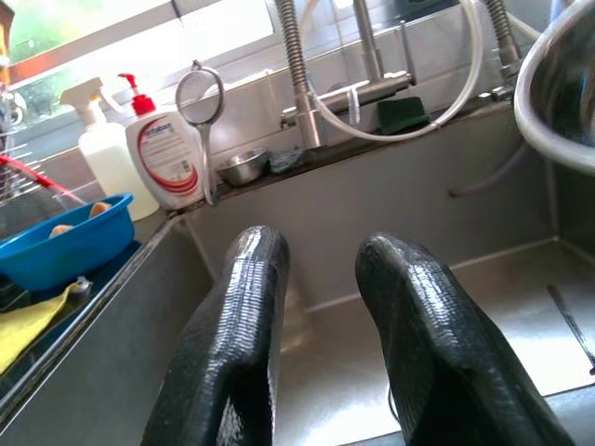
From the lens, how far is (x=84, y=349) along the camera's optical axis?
283 millimetres

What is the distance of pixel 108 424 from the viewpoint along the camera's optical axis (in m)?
0.280

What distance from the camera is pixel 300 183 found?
0.514 metres

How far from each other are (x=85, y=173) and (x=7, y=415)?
415 mm

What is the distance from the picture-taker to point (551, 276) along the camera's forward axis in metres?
0.486

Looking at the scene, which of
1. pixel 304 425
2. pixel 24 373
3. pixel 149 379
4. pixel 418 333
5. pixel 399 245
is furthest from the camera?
pixel 304 425

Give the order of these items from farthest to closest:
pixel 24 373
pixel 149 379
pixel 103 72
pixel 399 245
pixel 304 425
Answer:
pixel 103 72 → pixel 304 425 → pixel 149 379 → pixel 24 373 → pixel 399 245

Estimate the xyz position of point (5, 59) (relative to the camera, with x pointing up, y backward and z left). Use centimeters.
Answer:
(19.7, -45.6, 36.1)

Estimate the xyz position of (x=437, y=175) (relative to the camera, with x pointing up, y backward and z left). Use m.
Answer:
(0.063, -0.511, -0.186)

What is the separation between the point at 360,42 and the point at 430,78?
0.353 ft

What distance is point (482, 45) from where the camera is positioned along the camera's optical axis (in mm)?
485

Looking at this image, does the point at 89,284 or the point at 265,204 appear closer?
the point at 89,284

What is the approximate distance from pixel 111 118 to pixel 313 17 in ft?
1.003

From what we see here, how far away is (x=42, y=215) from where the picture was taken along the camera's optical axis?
599 millimetres

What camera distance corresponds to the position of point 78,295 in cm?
34.4

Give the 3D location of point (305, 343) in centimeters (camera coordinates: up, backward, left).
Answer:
(-17.1, -52.7, -0.6)

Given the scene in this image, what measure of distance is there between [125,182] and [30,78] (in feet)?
0.700

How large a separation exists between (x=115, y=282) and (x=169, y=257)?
0.343ft

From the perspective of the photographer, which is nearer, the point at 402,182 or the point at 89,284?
the point at 89,284

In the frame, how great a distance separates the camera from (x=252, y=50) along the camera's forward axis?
570mm

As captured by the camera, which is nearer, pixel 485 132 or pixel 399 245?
pixel 399 245

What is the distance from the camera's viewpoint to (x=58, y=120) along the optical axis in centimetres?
58.5

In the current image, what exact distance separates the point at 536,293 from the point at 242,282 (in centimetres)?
51.3
